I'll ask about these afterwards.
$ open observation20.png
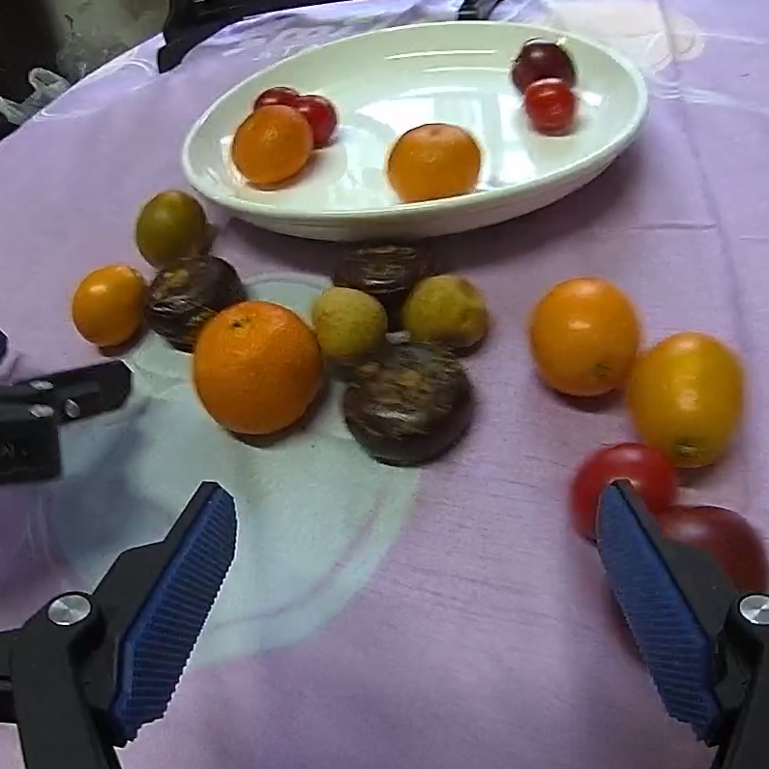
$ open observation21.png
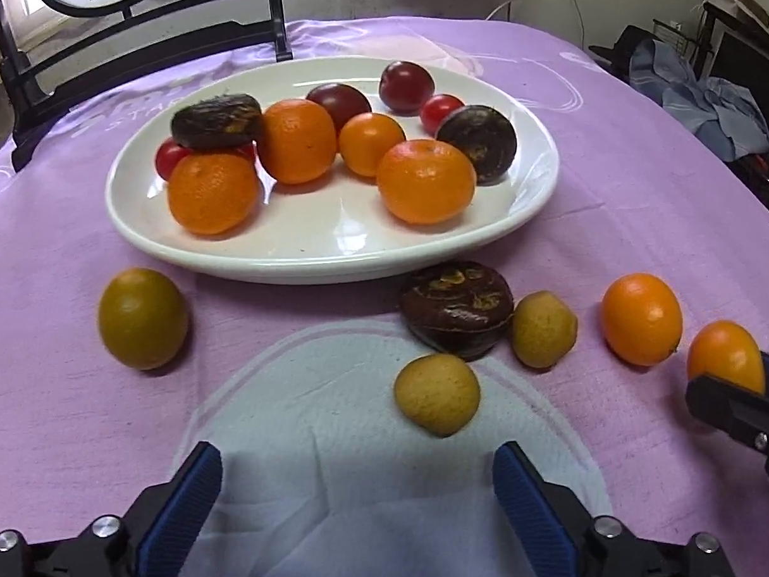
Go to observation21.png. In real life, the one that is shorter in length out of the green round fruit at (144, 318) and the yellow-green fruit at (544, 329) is the yellow-green fruit.
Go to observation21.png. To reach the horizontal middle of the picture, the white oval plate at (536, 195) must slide left.
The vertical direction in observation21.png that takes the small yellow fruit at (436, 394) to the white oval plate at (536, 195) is up.
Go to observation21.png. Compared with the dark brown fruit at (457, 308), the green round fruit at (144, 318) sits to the left in the photo.
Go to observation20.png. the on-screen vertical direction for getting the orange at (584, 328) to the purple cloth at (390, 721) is down
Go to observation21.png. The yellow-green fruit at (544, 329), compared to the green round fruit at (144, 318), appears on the right side in the image.
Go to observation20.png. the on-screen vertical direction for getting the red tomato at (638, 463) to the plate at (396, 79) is up
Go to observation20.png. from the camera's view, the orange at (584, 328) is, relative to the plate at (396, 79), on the right.
